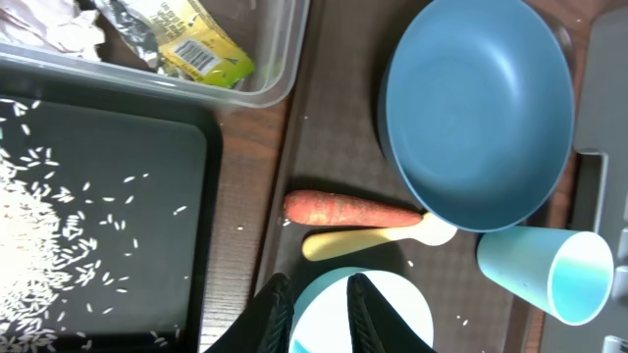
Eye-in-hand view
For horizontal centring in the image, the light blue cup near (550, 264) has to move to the left.
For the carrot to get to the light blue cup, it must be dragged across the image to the right.
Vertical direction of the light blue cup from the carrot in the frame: down
